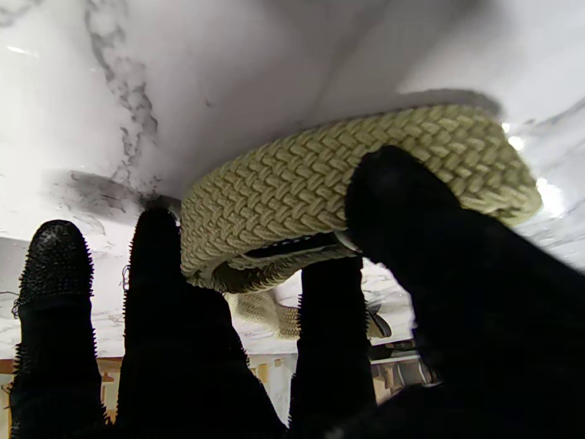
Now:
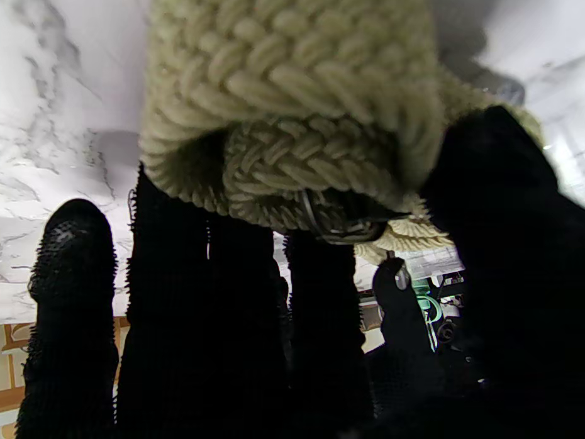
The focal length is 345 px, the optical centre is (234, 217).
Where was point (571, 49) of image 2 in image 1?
[550, 110]
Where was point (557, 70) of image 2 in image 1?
[543, 126]
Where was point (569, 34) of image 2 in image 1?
[544, 99]
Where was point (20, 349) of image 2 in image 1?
hidden
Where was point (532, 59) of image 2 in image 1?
[517, 119]
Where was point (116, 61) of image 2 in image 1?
[182, 129]
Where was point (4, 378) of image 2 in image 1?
hidden
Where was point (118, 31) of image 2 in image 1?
[187, 109]
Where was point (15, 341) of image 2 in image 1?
hidden
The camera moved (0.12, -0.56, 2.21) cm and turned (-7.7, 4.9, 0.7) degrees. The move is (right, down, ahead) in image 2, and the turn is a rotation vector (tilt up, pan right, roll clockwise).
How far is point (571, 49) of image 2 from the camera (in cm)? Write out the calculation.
Same point in image 1: (550, 110)
Lens distortion: too large to triangulate
Depth ≈ 9.4 cm
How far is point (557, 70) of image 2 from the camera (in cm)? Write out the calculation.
Same point in image 1: (543, 126)
Lens distortion: too large to triangulate
Depth ≈ 10.2 cm
